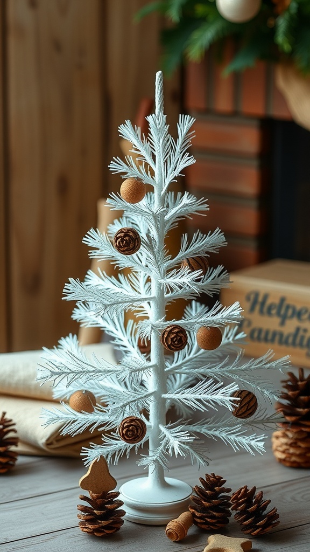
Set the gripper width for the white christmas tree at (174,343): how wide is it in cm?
about 21.3 centimeters
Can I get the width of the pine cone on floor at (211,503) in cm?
about 3.6 centimeters
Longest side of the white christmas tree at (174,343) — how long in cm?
about 39.9 centimeters
